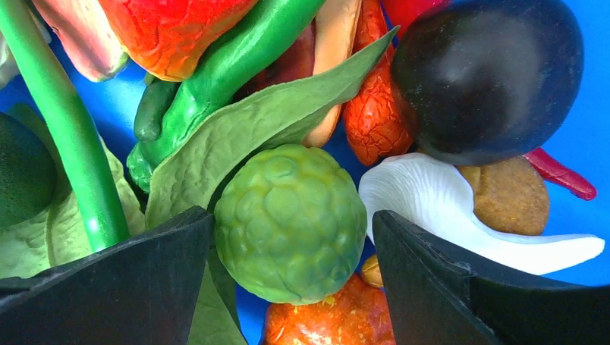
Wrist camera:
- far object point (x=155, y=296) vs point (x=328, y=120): Point (x=328, y=120).
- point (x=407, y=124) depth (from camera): 13.3 centimetres.
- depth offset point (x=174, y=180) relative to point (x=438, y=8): 2.5 centimetres.
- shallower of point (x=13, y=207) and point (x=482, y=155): Point (x=482, y=155).
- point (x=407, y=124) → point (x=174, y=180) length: 10.1 centimetres.
